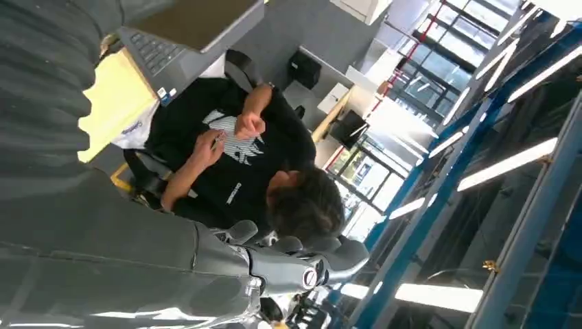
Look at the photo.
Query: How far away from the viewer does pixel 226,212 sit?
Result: ~0.97 meters
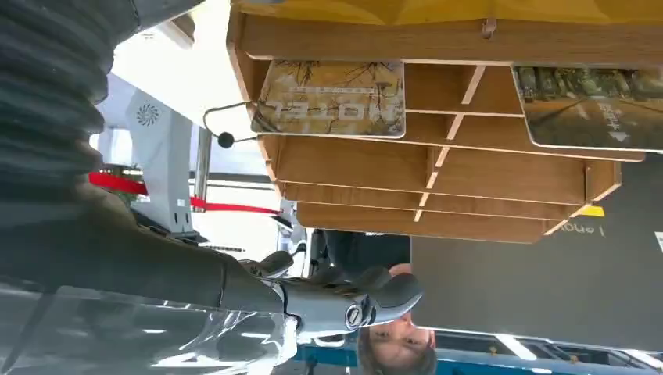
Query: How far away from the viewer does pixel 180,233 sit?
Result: ~1.29 meters
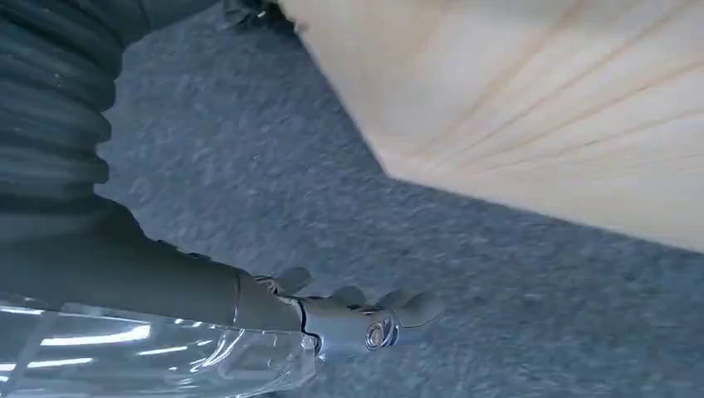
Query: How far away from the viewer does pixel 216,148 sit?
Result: ~0.89 meters
